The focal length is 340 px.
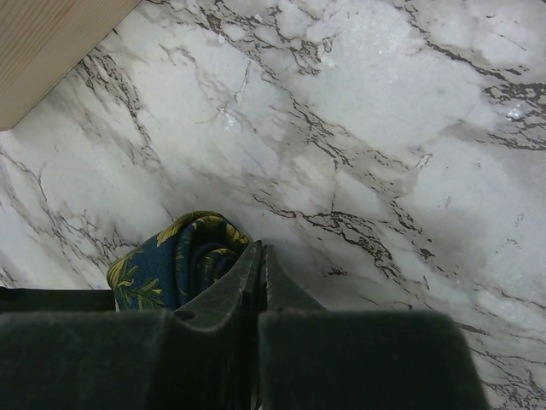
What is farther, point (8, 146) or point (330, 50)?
point (8, 146)

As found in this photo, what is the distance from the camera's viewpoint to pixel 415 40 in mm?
105

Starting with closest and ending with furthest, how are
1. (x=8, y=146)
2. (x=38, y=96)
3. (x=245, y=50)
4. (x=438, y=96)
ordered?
(x=438, y=96) < (x=245, y=50) < (x=38, y=96) < (x=8, y=146)

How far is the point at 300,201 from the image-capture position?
0.453 ft

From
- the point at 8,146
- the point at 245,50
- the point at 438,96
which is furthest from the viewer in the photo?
the point at 8,146

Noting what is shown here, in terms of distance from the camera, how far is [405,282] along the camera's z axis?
13.0 cm

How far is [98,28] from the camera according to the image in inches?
5.76

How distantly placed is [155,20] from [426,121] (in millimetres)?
117

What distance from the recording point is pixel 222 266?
0.129 m

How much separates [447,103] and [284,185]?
0.066m

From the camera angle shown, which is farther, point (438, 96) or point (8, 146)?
point (8, 146)

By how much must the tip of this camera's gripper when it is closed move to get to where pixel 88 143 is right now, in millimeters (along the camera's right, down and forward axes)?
(-96, -54, 31)

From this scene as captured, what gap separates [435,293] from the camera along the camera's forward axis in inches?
4.95

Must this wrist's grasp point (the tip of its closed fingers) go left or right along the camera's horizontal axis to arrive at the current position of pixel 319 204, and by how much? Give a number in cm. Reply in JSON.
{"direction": "right", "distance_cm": 2.3}

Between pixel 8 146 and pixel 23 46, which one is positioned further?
pixel 8 146

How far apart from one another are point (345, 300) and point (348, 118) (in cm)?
7.5

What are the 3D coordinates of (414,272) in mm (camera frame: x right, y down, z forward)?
(53, 25, 127)

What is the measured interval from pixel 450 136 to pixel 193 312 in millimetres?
95

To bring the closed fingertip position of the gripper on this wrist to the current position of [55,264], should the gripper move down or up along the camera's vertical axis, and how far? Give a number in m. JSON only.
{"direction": "down", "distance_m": 0.020}

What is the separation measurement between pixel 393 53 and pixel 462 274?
3.17 inches

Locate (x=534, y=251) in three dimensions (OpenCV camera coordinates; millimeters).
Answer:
(85, 14, 108)

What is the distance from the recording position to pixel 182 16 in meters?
0.135

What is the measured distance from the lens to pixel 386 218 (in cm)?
12.5

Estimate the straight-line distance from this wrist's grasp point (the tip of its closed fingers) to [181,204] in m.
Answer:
0.049

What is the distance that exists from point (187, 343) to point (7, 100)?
196 mm

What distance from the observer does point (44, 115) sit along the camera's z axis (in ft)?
0.620

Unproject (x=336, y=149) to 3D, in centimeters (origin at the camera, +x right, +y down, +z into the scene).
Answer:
(2.3, -2.2, 12.6)
